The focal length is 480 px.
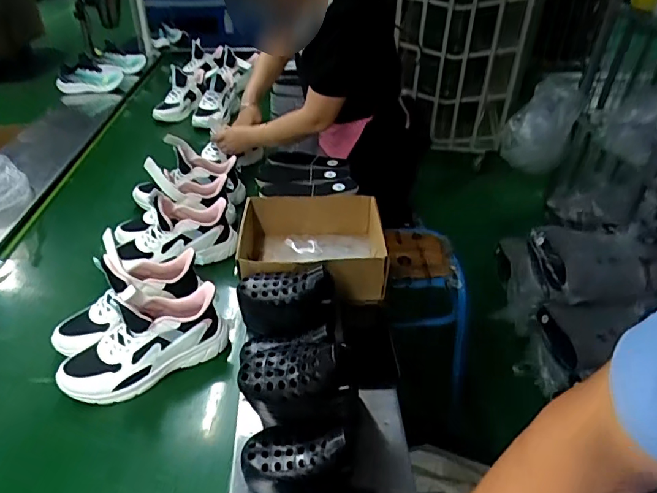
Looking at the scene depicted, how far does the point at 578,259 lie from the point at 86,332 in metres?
1.462

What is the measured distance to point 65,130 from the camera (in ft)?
5.142

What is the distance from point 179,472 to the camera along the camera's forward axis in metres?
0.643

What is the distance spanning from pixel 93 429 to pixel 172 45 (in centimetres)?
210.4

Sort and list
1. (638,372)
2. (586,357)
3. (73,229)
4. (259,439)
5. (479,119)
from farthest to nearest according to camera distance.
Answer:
(479,119) > (586,357) > (73,229) > (259,439) > (638,372)

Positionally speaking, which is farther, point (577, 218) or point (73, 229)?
point (577, 218)

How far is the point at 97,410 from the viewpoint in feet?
2.318

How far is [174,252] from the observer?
94.9cm

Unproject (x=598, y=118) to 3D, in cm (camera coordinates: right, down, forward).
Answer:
(104.9, -50.2, 194.2)

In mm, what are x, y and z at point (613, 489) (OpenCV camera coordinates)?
(187, 160, 328)

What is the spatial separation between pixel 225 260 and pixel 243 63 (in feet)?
3.364

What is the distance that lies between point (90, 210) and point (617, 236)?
1598 mm

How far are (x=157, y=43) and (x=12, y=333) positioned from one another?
1.648 metres

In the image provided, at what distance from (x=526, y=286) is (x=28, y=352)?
156.9 cm

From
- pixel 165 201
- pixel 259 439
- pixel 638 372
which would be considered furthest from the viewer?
pixel 165 201

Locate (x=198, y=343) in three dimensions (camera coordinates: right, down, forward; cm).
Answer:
(-21.3, 15.8, 76.8)

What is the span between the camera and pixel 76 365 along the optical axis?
72.1 cm

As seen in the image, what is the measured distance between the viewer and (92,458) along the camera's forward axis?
64.4 cm

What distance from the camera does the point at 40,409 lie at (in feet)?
2.313

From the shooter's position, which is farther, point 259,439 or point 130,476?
point 130,476

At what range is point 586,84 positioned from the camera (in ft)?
6.211

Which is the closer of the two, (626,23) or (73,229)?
(73,229)

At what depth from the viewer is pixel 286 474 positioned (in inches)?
21.08
